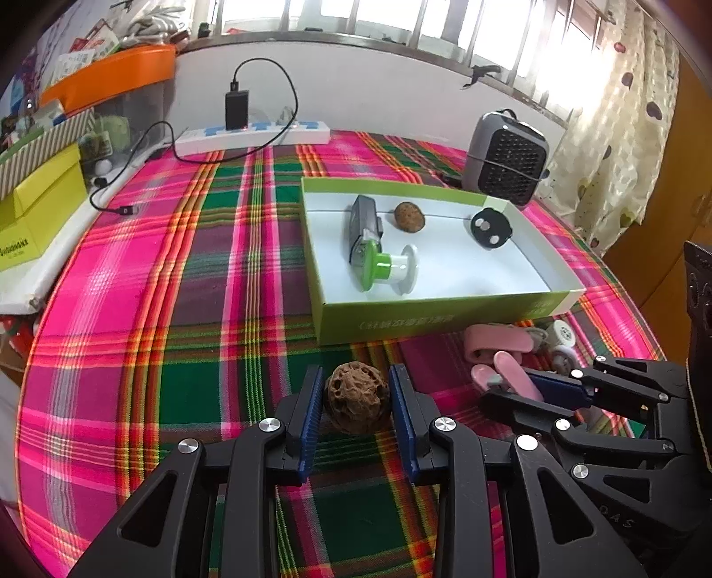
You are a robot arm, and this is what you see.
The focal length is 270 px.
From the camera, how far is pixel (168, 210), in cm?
22 cm
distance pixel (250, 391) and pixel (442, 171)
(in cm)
42 cm
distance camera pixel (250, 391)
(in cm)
13 cm
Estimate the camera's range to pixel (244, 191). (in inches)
10 in
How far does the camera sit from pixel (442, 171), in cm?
39 cm
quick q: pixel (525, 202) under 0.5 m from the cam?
Yes
